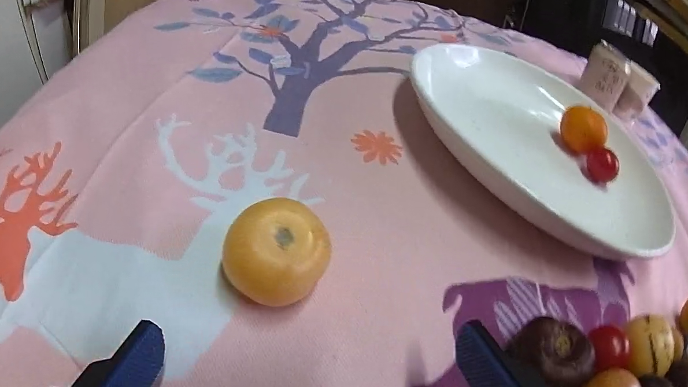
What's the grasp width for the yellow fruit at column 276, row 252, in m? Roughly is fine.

0.04 metres

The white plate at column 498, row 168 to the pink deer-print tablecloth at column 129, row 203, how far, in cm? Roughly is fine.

19 centimetres

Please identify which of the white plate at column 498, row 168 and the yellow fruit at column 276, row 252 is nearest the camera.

the yellow fruit

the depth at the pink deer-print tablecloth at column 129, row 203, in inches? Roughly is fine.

6 inches

